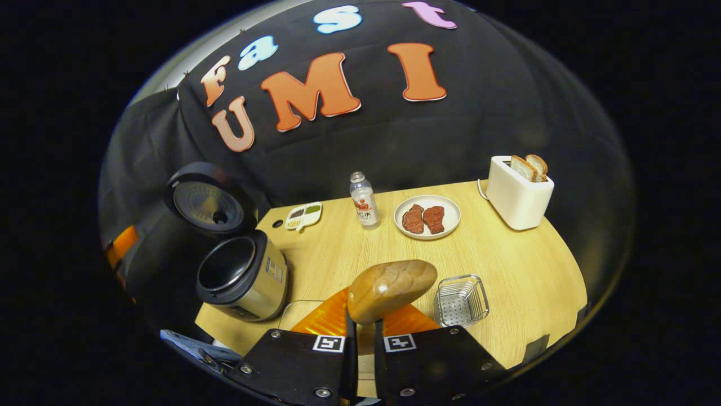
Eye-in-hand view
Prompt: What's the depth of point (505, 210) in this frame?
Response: 0.393 m

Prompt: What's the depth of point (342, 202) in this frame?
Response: 0.777 m

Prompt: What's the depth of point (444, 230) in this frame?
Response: 0.465 m

